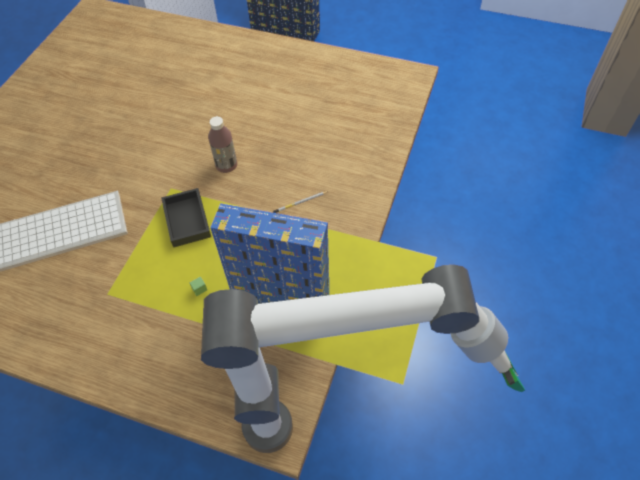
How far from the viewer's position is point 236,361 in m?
0.74

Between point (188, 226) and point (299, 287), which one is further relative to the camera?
point (188, 226)

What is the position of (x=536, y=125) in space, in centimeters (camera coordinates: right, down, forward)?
(89.5, -47.3, 242.3)

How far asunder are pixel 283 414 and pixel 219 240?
34.6 cm

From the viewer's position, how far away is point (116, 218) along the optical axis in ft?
4.53

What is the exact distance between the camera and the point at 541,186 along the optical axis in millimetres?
2244

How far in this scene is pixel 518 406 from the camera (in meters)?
1.78

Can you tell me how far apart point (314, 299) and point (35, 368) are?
28.64 inches

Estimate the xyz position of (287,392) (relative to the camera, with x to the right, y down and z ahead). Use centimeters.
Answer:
(-6.4, 30.0, 115.2)

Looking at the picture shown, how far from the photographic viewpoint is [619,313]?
194.0 centimetres

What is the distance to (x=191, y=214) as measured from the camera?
55.02 inches

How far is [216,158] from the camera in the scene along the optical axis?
4.699 feet

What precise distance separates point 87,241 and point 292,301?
76.5 cm

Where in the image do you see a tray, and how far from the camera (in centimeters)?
(185, 217), 139.3 centimeters

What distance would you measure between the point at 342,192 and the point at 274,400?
0.63 metres

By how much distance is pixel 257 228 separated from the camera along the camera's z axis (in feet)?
3.35

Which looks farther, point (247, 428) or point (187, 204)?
point (187, 204)

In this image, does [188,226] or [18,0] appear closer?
[188,226]
